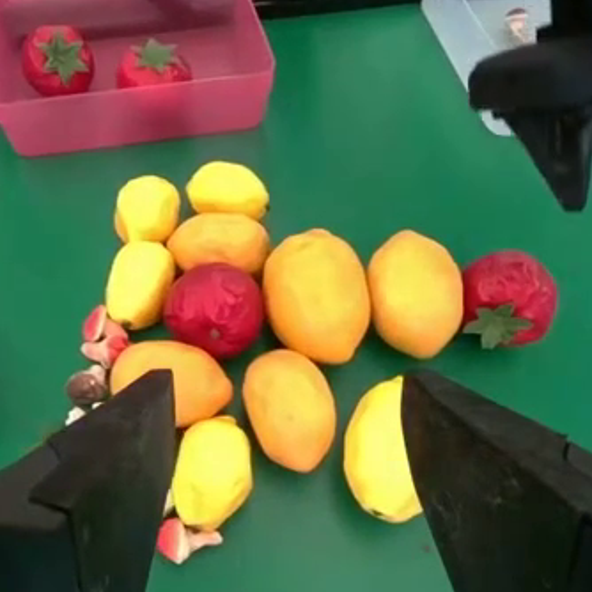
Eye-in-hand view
1. Is the gripper currently to the right of the red strawberry at (507, 279), so that it must move left?
no
2. Along the gripper's forward direction, how far do the fingertips have left to the fruit at (286, 392)? Report lengths in centimeters.
approx. 22.6 centimetres
3. How far ahead, along the approach direction, is the red strawberry at (507, 279) from the gripper fingers? Report lengths in centimeters.
approx. 29.4 centimetres
